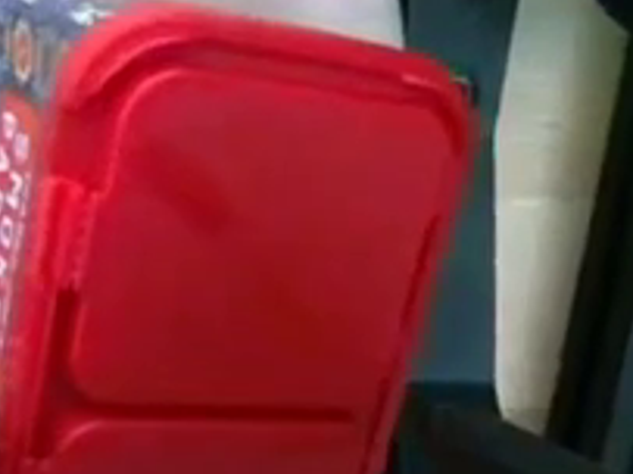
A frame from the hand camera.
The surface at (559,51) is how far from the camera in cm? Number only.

21.0

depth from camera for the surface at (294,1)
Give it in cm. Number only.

16.9

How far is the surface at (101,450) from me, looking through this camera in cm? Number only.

10.0

